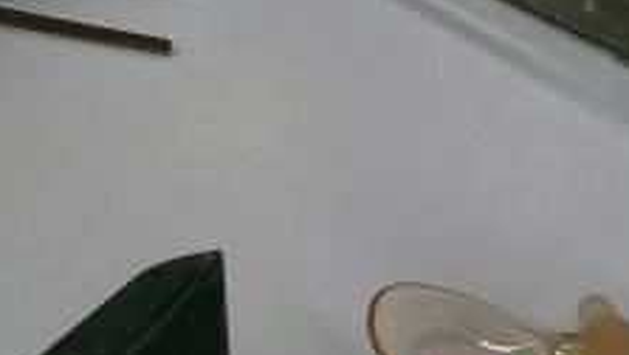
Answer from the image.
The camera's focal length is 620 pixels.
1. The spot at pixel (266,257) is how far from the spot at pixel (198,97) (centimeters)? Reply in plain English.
Looks like 8.5 cm.
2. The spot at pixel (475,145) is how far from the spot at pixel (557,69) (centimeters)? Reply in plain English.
Looks like 5.1 cm.
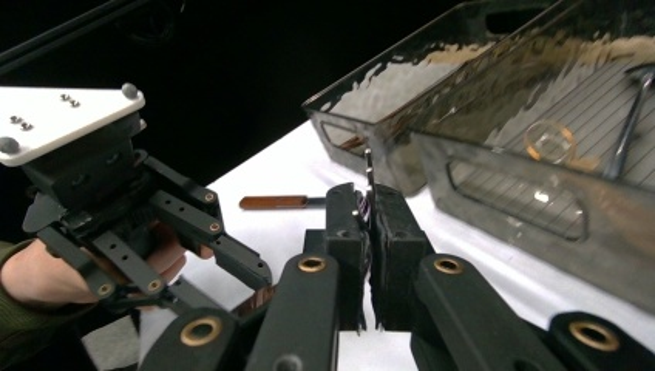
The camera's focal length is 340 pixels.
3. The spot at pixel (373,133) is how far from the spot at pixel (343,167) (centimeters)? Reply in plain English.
Looks like 12.2 cm.
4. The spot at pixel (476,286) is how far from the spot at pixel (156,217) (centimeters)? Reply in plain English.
Looks like 19.0 cm.
